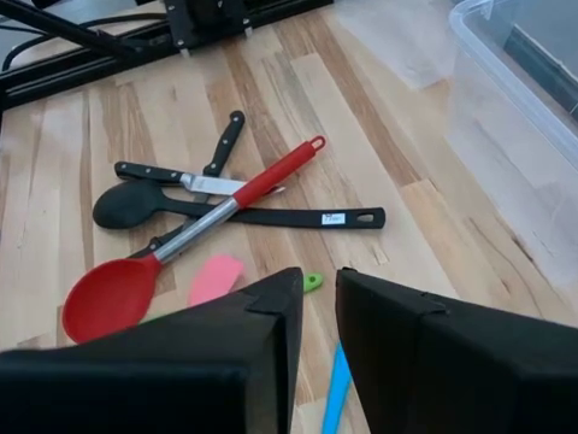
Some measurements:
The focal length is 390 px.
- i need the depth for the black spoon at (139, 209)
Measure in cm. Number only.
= 45.9
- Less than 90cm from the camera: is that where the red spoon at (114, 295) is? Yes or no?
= yes
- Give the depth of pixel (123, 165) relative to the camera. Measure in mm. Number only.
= 500
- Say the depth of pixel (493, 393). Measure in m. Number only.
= 0.045
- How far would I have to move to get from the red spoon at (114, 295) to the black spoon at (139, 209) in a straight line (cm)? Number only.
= 10.9
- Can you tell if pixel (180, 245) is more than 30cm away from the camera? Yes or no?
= yes
